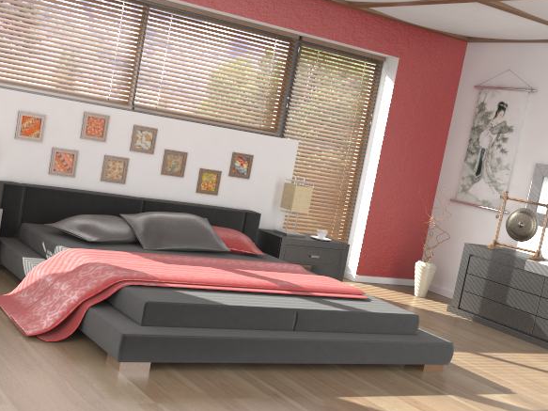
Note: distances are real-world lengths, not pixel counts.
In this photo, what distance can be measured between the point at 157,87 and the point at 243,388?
3415mm

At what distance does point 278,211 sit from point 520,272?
2.01 meters

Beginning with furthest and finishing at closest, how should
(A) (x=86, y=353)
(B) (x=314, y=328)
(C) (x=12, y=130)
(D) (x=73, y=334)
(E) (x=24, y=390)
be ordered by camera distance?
(C) (x=12, y=130) > (B) (x=314, y=328) > (D) (x=73, y=334) > (A) (x=86, y=353) > (E) (x=24, y=390)

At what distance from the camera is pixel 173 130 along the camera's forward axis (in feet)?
21.3

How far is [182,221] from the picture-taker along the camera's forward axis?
587cm

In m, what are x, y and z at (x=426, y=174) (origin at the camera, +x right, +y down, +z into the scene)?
(1.46, -0.30, 8.18)

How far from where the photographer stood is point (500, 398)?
15.4ft

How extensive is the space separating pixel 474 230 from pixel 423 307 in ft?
3.48

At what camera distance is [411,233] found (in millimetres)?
8216

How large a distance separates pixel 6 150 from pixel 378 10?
3293 millimetres

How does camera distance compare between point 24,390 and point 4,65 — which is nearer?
point 24,390

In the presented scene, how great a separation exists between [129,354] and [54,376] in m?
0.38

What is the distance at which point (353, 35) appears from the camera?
7.43 m

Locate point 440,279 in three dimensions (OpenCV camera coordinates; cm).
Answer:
(159, 72, 813)

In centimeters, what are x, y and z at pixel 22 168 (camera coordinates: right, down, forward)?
(-181, -26, 589)

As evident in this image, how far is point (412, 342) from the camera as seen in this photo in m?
4.86

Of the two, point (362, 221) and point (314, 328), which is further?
point (362, 221)

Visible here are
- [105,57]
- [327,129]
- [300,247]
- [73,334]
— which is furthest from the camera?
[327,129]

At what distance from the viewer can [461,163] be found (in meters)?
8.06

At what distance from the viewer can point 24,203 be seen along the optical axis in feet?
18.9

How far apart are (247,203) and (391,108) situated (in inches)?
69.3

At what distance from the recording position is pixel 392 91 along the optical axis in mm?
7779

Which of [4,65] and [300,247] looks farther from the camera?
[300,247]
